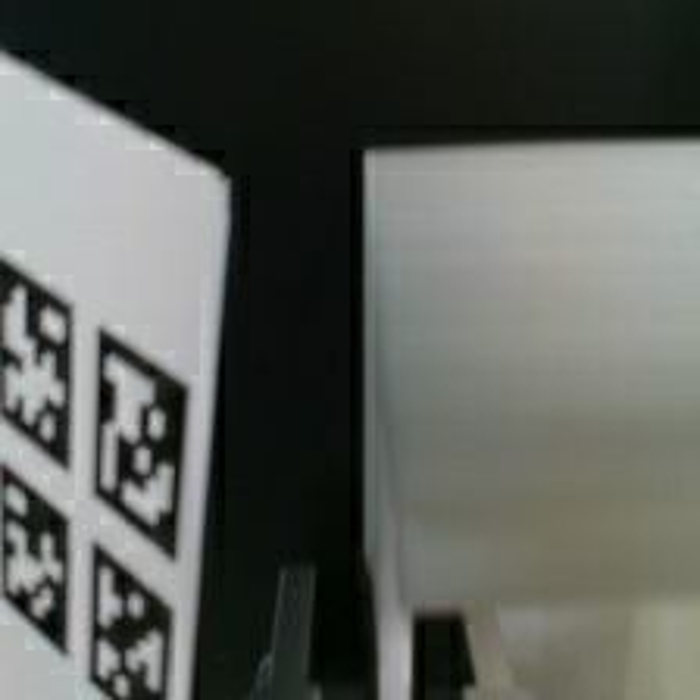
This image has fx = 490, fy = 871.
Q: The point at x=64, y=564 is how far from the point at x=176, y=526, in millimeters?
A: 76 mm
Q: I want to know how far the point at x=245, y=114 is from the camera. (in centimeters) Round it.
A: 17 cm
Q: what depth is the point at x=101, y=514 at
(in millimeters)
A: 231 mm
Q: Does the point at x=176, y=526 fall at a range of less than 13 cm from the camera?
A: no
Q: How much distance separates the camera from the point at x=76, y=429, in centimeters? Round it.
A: 23 cm
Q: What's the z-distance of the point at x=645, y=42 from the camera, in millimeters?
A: 129 mm
